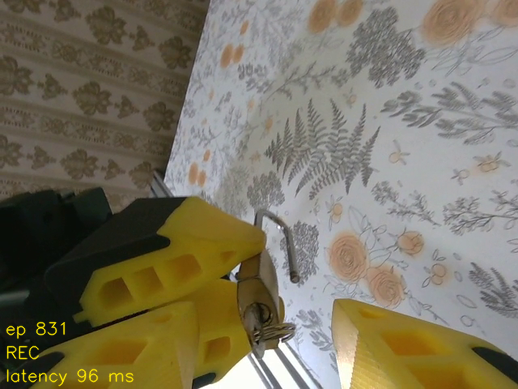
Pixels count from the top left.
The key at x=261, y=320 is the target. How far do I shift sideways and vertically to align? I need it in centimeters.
left by 0cm; down by 1cm
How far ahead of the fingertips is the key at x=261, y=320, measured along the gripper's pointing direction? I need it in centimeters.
1cm
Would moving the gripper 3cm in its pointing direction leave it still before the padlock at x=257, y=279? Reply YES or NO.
NO
